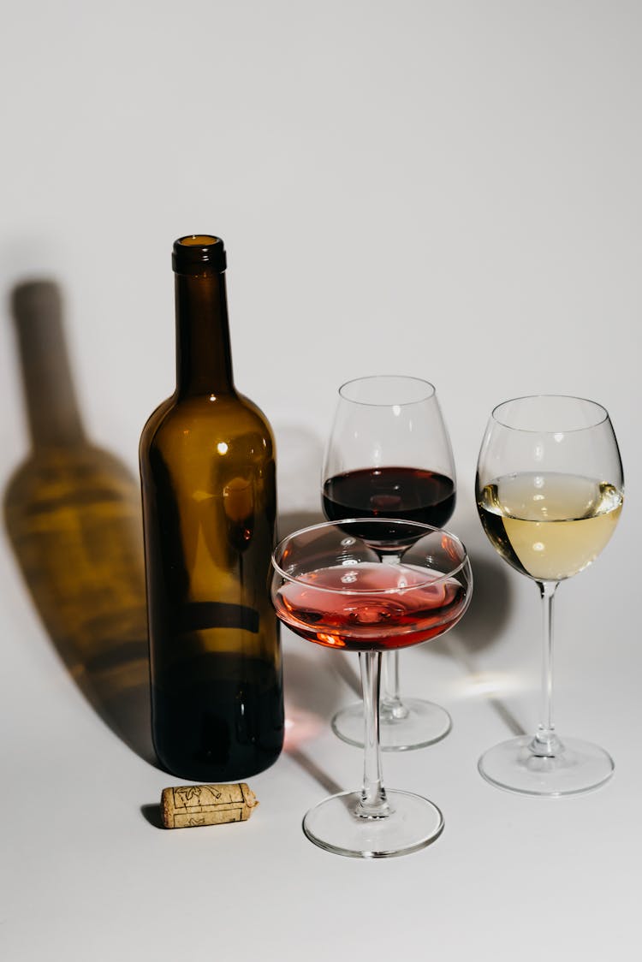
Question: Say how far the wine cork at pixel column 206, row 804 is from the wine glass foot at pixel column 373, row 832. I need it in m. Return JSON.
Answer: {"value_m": 0.087}

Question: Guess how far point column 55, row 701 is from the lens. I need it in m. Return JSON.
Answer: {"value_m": 1.245}

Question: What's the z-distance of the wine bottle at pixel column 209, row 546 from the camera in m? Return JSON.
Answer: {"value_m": 1.128}

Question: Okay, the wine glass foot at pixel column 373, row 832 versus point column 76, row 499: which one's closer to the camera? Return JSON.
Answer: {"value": "wine glass foot at pixel column 373, row 832"}

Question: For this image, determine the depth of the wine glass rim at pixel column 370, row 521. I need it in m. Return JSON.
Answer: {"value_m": 1.121}

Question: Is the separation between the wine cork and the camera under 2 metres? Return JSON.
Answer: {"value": true}

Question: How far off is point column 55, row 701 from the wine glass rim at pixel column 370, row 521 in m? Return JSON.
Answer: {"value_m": 0.241}

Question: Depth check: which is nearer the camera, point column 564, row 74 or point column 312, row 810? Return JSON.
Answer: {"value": "point column 312, row 810"}

